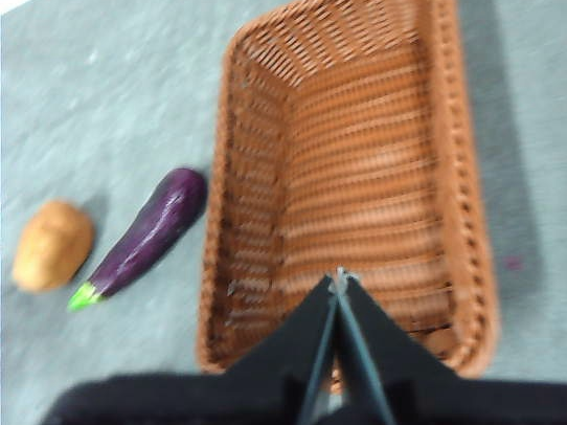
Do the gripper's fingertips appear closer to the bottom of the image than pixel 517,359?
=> no
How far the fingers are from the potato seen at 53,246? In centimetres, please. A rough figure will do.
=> 42 cm
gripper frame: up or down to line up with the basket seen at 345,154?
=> down
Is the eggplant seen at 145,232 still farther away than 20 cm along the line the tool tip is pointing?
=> yes
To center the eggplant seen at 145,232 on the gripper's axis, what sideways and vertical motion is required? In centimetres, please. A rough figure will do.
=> left 17 cm; down 11 cm
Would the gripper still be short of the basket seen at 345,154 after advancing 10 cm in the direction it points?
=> yes
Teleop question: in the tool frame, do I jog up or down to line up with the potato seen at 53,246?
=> down
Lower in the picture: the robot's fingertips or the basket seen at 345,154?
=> the robot's fingertips
